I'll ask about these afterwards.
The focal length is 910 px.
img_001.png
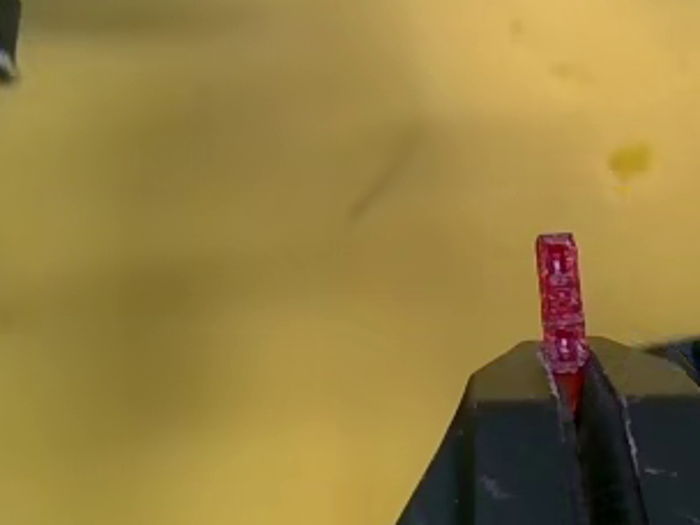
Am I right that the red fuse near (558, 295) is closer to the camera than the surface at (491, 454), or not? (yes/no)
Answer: no
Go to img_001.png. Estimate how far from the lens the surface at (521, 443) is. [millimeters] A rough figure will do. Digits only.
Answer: 71
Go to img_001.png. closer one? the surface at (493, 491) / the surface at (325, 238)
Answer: surface at (493, 491)
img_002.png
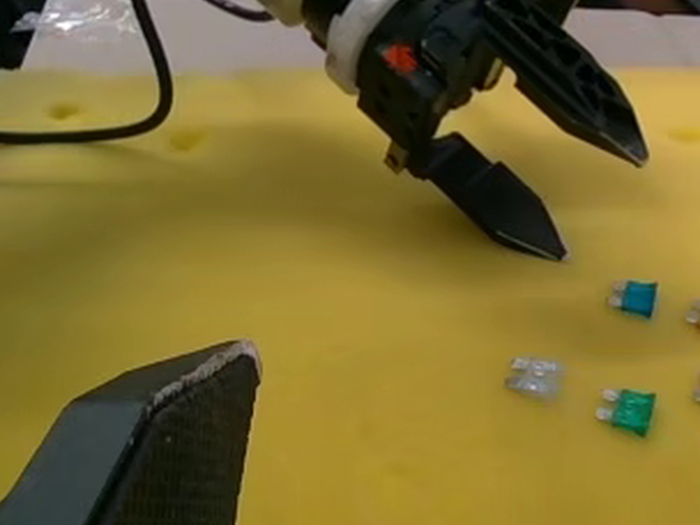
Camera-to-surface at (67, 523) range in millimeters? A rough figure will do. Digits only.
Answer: 66
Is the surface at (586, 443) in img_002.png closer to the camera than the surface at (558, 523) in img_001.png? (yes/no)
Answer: no
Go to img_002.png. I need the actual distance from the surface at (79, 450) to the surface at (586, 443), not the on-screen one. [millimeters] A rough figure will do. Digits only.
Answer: 238
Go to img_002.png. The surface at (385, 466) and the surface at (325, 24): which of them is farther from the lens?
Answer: surface at (325, 24)
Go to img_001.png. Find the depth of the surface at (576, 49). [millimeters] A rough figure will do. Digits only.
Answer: 230
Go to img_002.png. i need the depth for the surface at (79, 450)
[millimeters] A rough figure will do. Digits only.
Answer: 73
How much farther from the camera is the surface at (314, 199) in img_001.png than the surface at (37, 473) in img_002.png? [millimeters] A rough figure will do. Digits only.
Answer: 145
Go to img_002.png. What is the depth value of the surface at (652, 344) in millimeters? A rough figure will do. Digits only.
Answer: 321
